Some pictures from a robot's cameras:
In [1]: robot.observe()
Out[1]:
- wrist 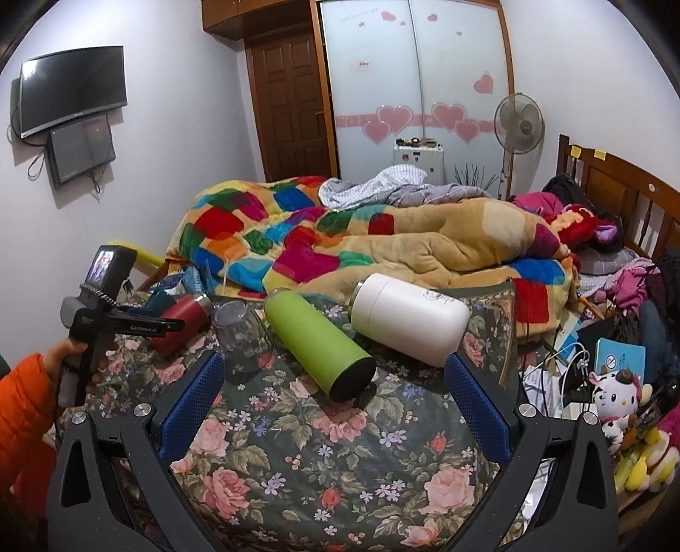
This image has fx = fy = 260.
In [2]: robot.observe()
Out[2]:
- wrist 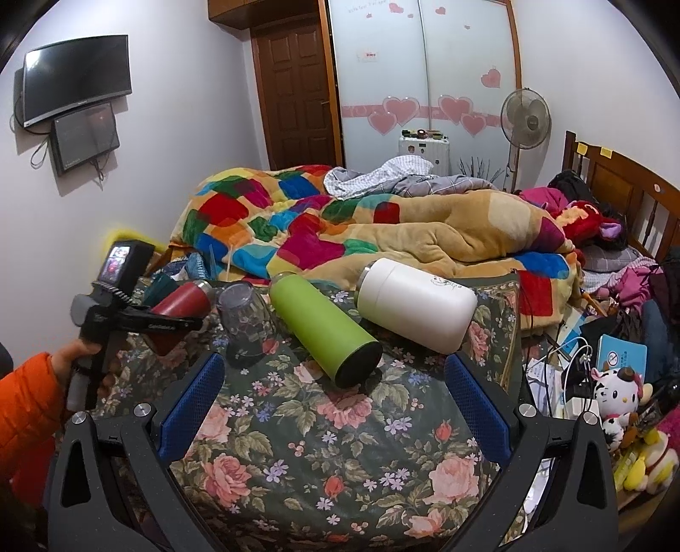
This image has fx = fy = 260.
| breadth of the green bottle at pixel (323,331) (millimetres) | 63 |
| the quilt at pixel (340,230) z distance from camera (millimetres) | 756 |
